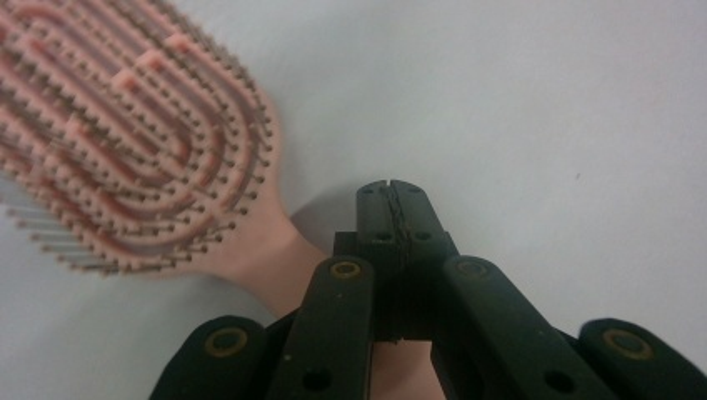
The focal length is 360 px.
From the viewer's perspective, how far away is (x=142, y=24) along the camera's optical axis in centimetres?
12.0

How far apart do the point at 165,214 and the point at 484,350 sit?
82 mm

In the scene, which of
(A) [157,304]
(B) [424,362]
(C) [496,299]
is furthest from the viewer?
(A) [157,304]

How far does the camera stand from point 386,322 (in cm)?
8.0

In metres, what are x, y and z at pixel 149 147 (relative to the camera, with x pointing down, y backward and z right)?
(-0.014, -0.097, -0.055)

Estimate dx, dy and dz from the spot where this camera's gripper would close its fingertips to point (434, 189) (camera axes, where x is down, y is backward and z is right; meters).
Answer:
(-0.011, -0.007, 0.017)

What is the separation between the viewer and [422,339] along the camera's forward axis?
8.2 centimetres

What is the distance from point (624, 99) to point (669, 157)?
0.03m

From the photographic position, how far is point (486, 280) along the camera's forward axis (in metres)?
0.07

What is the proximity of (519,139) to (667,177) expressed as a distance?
5.4 cm

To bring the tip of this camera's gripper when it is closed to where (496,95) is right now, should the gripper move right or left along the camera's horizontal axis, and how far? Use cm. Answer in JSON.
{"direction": "right", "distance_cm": 4.0}

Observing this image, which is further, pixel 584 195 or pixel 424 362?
pixel 584 195

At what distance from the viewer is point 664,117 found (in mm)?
128

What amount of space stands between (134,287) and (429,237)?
9.2 centimetres

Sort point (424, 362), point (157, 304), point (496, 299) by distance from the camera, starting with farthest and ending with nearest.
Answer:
1. point (157, 304)
2. point (424, 362)
3. point (496, 299)

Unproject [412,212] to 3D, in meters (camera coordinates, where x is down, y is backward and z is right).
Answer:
(0.003, -0.089, 0.014)

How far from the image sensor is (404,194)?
0.314 ft

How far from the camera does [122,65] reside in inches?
4.64

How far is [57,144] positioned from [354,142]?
0.276ft

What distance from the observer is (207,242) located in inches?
3.64

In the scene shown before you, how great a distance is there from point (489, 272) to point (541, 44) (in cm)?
9.9

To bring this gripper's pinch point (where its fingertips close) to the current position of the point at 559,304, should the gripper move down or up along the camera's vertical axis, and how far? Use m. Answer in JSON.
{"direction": "down", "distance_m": 0.027}

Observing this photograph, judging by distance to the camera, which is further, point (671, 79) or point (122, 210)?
point (671, 79)

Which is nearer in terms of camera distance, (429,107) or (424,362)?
(424,362)

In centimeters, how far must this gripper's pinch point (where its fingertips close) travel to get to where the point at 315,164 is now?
3.0

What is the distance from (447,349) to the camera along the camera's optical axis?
0.236ft

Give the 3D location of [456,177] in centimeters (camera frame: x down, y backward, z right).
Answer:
(-0.8, -12.2, 3.4)
